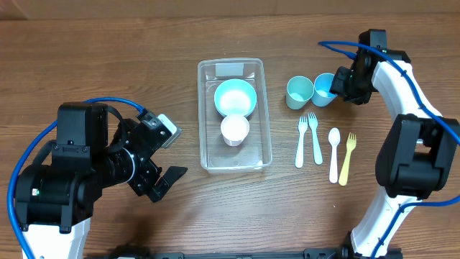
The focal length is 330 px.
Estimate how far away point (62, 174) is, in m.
0.37
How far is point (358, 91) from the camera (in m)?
0.80
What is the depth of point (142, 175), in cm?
52.3
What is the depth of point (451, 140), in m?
0.50
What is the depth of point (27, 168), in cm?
37.7
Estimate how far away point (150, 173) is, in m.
0.51
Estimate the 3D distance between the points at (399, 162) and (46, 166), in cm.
49.5
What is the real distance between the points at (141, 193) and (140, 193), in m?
0.003
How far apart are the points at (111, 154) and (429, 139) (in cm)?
50.7
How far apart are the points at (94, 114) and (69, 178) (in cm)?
9.9
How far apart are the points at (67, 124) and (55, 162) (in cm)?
5.2
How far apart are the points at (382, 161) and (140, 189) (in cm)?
40.3
